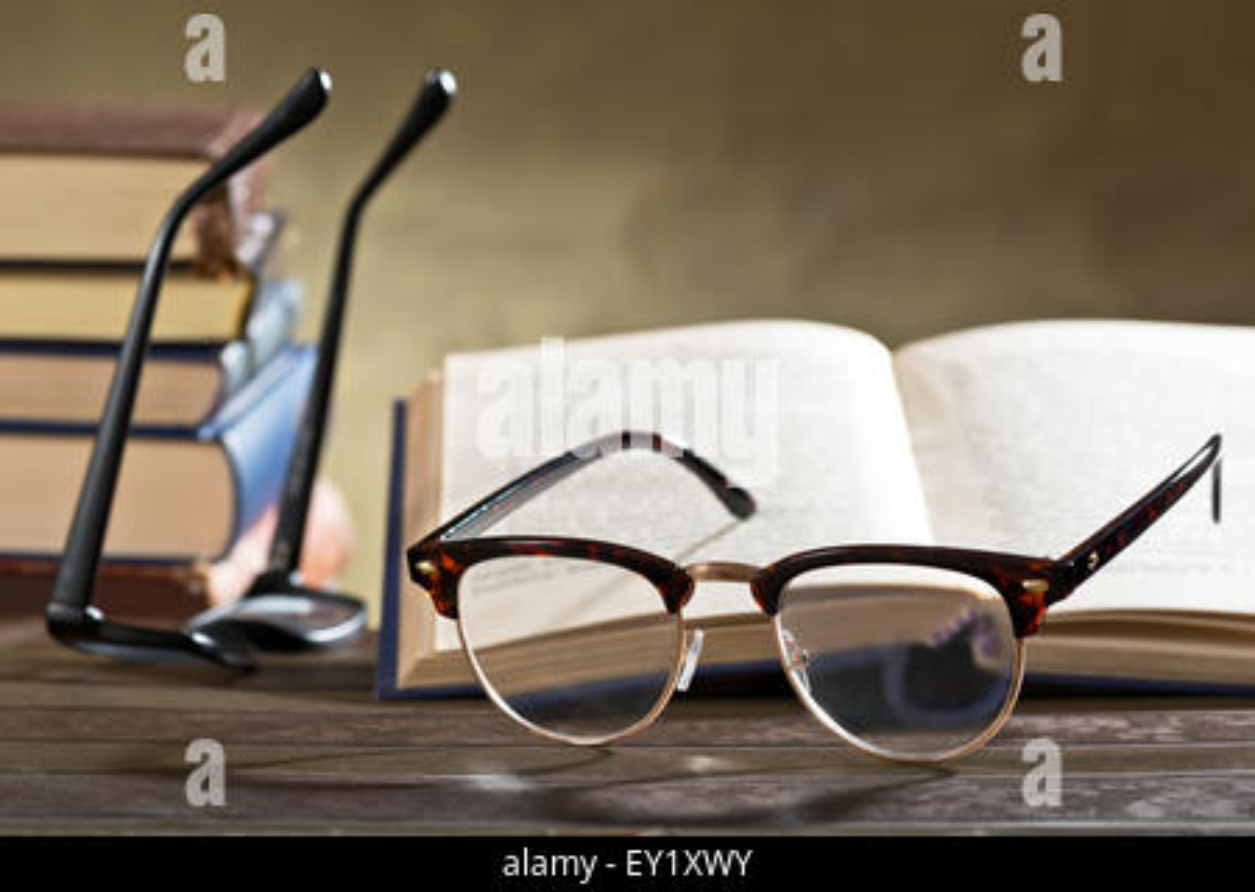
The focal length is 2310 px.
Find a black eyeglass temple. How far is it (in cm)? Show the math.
Location: (138, 344)
Opposite edges: (48, 623), (310, 71)
Size in pixels = √((310 − 48)² + (623 − 71)²) = 611 px
Physical size ≈ 14.6 cm
Depth = focal length × physical size / size in pixels = 2310 × 14.6 / 611 = 55.2 cm
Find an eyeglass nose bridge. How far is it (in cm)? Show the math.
Location: (729, 575)
Opposite edges: (681, 567), (762, 586)
Size in pixels = √((762 − 681)² + (586 − 567)²) = 83 px
Physical size ≈ 1.8 cm
Depth = focal length × physical size / size in pixels = 2310 × 1.8 / 83 = 50.1 cm
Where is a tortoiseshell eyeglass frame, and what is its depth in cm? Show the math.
Location: (776, 578)
Opposite edges: (414, 544), (1217, 522)
Size in pixels = √((1217 − 414)² + (544 − 522)²) = 803 px
Physical size ≈ 17.0 cm
Depth = focal length × physical size / size in pixels = 2310 × 17.0 / 803 = 48.9 cm
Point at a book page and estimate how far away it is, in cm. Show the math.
Location: (701, 405)
Opposite edges: (444, 433), (907, 450)
Size in pixels = √((907 − 444)² + (450 − 433)²) = 463 px
Physical size ≈ 11.5 cm
Depth = focal length × physical size / size in pixels = 2310 × 11.5 / 463 = 57.4 cm
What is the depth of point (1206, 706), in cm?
51.4
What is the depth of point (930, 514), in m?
0.55
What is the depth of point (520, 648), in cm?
52.1
